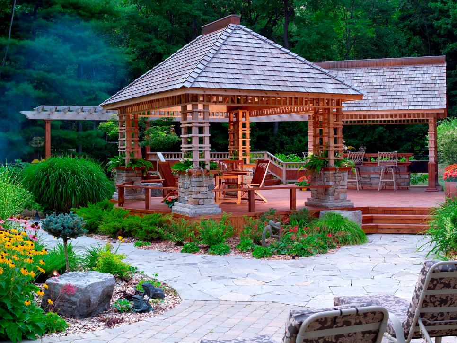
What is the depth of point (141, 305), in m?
5.87
